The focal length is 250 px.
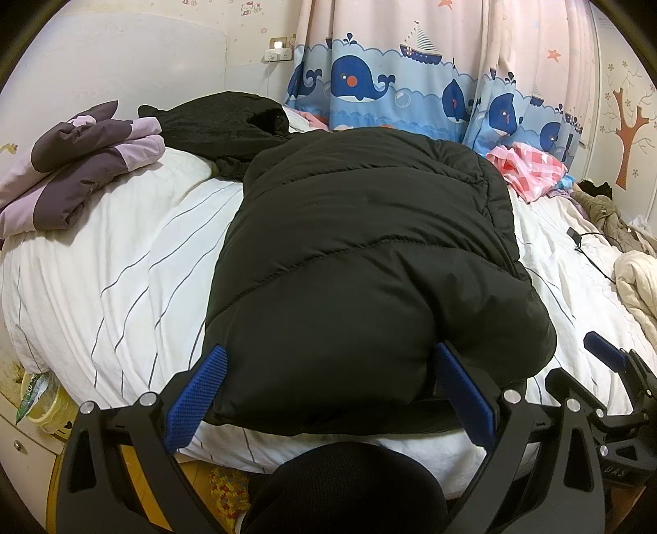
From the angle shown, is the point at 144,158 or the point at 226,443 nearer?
the point at 226,443

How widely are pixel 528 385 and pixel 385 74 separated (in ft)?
3.794

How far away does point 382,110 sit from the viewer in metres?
0.905

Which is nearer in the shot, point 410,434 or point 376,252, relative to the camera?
point 376,252

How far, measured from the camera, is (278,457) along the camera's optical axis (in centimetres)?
17.3

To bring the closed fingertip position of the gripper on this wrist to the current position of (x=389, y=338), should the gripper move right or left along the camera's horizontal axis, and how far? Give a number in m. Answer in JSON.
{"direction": "right", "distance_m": 0.024}

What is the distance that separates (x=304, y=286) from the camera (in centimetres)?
10.6

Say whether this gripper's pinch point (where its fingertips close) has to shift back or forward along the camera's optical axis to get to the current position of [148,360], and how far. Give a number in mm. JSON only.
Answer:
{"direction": "forward", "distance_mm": 59}

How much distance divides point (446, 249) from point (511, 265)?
0.060 meters

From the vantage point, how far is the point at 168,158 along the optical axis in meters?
0.409

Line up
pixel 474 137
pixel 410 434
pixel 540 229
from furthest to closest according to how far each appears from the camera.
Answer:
pixel 474 137, pixel 540 229, pixel 410 434

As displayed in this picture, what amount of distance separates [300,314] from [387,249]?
4.5 centimetres

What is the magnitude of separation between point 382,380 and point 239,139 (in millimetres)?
571

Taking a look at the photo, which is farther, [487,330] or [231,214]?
[231,214]

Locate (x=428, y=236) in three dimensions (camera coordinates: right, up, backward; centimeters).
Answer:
(4.7, 1.8, -11.0)

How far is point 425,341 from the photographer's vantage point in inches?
3.95

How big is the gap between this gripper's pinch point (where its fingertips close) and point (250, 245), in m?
0.066

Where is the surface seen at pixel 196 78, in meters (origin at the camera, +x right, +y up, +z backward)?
(-0.614, 0.924, -0.788)

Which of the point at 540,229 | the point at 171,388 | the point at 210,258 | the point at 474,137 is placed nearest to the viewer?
the point at 171,388

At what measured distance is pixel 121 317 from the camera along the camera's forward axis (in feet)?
0.657

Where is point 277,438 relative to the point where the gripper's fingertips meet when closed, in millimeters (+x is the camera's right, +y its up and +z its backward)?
(-41, -97, -42)

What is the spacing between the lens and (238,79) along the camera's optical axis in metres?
0.940

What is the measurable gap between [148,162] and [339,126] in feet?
2.768

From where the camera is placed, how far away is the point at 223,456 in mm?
171

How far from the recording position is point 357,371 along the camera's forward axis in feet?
0.311

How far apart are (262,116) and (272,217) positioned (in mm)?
624

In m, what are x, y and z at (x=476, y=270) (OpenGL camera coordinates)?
(0.067, 0.002, -0.101)
